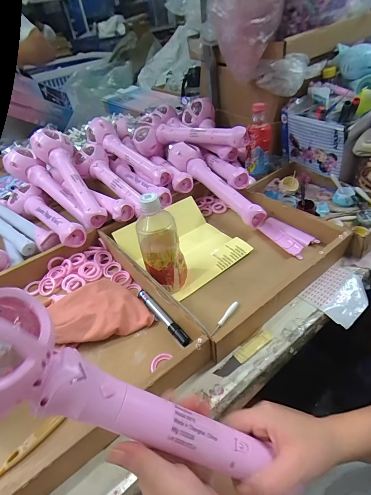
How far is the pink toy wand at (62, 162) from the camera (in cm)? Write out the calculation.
Edge pixels: (37, 130), (107, 219)
Actual size ≈ 27.6 cm
Apparent size = √((107 − 37)² + (219 − 130)²) = 113 px
Focal length ≈ 290 px
Distance = focal length × actual size ÷ apparent size = 290 × 27.6 ÷ 113 = 70.8 cm
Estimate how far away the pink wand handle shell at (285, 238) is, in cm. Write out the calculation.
Edge pixels: (269, 217), (317, 243)
Actual size ≈ 11.7 cm
Apparent size = √((317 − 269)² + (243 − 217)²) = 55 px
Distance = focal length × actual size ÷ apparent size = 290 × 11.7 ÷ 55 = 61.7 cm
